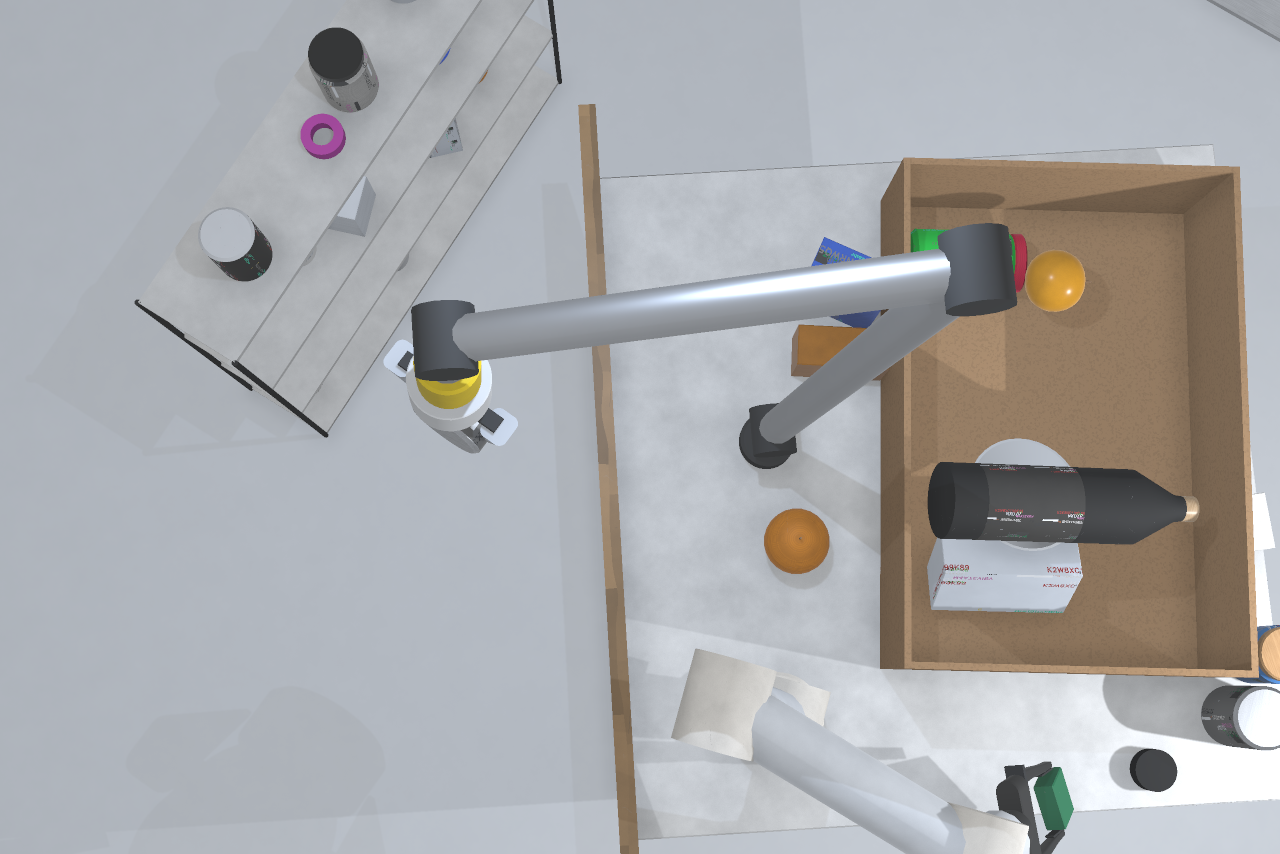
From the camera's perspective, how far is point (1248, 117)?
283.6 cm

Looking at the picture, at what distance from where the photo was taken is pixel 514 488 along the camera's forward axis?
271.7cm

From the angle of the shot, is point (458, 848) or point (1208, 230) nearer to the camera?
point (1208, 230)

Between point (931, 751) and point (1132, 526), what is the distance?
373 millimetres

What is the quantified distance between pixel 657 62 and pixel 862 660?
1.365 metres

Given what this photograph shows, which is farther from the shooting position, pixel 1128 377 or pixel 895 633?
pixel 1128 377

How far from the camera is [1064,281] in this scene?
1858 millimetres

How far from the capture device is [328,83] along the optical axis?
2049mm

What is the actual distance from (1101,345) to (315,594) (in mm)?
1415

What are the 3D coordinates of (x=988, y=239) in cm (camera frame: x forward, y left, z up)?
(112.1, -25.3, 13.6)

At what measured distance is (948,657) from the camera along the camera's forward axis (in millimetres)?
1904

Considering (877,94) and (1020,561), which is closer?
(1020,561)

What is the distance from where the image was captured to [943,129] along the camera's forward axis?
2.828 meters

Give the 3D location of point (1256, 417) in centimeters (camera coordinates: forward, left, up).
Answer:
(274.8, -109.9, 1.7)

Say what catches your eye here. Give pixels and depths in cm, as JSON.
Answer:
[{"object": "block", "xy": [1054, 799], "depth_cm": 177.2}, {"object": "can", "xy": [1243, 716], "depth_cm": 179.0}]

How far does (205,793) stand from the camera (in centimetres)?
263.0

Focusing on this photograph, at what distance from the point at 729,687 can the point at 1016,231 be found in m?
0.797

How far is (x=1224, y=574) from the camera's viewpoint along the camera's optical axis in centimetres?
182.7
